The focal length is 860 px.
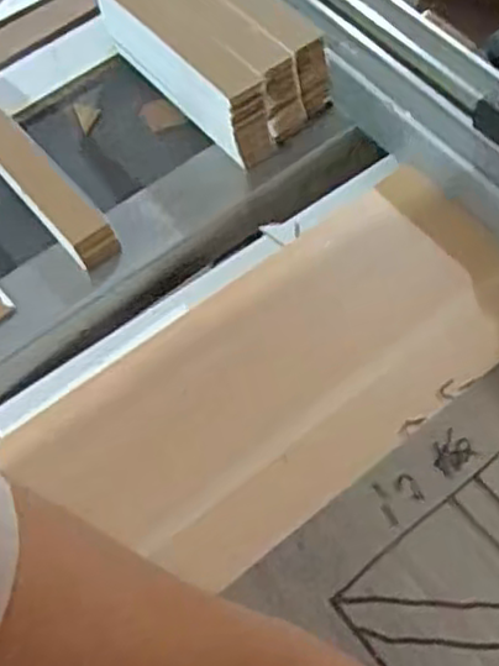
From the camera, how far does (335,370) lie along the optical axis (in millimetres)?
616

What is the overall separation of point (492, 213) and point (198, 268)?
0.25 metres

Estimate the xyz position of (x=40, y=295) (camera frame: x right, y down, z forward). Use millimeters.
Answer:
(-167, -31, 705)

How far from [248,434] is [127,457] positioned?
0.267 feet

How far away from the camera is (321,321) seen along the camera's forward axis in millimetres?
632

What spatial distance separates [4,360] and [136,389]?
0.14 m

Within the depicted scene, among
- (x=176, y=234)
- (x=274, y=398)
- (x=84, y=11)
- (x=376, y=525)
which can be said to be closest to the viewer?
(x=376, y=525)

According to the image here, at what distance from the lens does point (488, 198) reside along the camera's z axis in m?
0.65

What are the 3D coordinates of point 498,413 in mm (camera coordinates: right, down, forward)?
(168, 54, 579)

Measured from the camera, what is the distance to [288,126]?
73.2cm

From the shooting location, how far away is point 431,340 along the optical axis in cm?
61.6

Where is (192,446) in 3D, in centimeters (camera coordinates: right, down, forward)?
(-3.8, 7.5, 59.4)

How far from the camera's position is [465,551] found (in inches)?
21.06

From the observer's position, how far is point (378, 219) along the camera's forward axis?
0.65m

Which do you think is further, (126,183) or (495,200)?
(126,183)

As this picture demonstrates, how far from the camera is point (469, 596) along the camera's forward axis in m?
0.52

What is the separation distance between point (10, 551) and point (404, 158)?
523 mm

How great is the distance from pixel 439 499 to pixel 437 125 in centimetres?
29.2

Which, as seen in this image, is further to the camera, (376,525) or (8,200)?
(8,200)

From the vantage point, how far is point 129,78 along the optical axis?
0.84m

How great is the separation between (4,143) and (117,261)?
18.2 cm

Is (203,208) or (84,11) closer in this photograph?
(203,208)

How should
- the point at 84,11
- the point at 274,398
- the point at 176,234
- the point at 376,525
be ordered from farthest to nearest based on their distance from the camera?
the point at 84,11 → the point at 176,234 → the point at 274,398 → the point at 376,525
